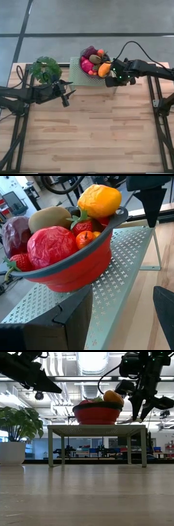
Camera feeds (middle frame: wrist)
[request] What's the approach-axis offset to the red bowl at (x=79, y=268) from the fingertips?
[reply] 0.112m.
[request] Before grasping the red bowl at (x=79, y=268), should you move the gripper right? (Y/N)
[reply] N.
